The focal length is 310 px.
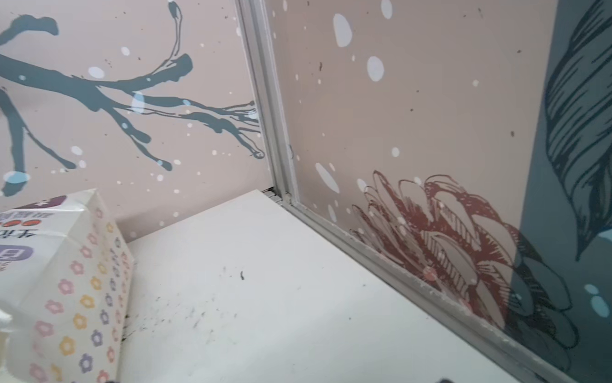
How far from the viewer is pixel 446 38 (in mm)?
264

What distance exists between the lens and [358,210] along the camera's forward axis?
45.9 cm

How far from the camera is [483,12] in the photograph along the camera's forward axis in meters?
0.236

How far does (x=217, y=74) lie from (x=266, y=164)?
0.585ft

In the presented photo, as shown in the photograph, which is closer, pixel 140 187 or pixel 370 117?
pixel 370 117

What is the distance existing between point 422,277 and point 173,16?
49.9cm

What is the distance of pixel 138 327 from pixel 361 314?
251 millimetres

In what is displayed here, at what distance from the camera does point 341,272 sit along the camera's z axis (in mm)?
365

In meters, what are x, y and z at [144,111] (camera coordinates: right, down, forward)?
(-0.262, -0.120, 0.490)

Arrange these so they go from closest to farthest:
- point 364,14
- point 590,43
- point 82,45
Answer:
point 590,43, point 364,14, point 82,45

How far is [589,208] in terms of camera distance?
0.734 ft

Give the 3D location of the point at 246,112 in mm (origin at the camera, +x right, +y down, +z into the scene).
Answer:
(-113, -134, 575)

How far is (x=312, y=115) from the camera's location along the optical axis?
47.8 centimetres

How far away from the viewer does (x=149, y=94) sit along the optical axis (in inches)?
19.17

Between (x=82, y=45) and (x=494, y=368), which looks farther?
(x=82, y=45)

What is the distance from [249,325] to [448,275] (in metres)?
0.226

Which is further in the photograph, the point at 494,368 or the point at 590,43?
the point at 494,368

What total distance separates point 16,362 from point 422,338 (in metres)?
0.299

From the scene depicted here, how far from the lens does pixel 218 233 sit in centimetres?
48.0

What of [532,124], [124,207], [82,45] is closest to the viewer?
[532,124]

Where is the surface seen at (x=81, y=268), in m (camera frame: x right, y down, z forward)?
(-0.217, 0.069, 0.275)

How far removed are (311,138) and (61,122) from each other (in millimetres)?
377

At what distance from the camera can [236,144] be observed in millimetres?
582
